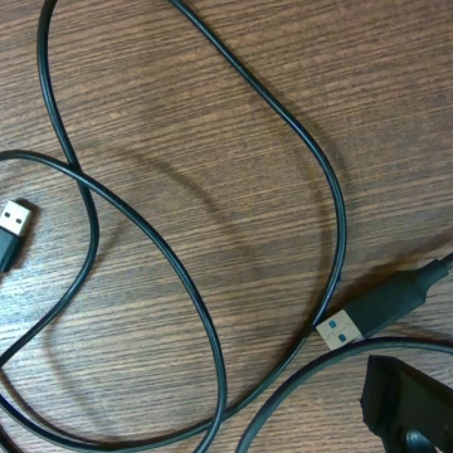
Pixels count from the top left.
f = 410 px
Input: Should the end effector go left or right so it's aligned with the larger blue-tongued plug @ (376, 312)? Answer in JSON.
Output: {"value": "right"}
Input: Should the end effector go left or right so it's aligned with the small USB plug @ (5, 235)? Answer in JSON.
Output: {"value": "left"}
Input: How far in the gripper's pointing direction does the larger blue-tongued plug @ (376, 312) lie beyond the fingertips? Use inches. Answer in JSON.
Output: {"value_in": 2.0}
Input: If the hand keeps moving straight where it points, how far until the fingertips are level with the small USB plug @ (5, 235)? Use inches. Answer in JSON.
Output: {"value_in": 3.5}
